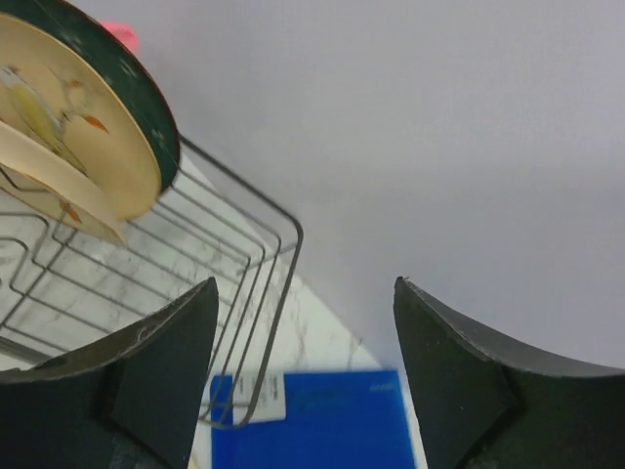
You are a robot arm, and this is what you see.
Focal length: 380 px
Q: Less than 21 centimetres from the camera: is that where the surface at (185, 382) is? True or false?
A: True.
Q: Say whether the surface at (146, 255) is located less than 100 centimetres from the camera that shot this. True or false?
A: True.
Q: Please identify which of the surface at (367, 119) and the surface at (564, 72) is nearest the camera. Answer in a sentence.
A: The closer one is the surface at (564, 72).
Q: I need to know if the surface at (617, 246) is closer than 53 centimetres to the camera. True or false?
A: True.
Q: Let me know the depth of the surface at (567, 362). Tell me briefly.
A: 7.3 centimetres from the camera.
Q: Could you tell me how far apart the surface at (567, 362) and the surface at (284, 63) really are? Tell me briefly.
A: Roughly 40.8 centimetres in a straight line.
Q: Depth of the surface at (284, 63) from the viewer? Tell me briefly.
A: Around 41.3 centimetres.
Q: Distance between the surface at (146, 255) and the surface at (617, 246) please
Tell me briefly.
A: Close to 50.3 centimetres.
